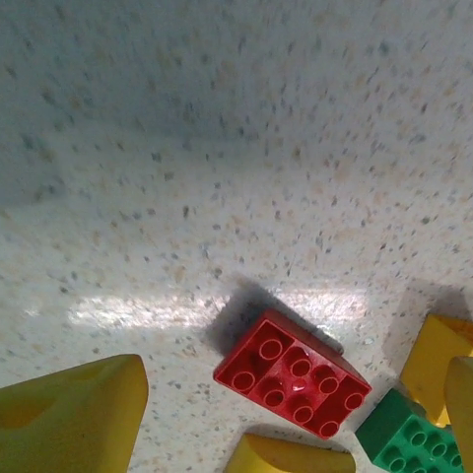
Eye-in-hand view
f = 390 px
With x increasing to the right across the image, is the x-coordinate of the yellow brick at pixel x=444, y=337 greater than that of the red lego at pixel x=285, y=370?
yes
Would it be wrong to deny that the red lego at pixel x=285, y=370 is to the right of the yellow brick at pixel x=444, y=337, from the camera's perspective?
no
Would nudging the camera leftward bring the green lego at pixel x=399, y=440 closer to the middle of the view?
no
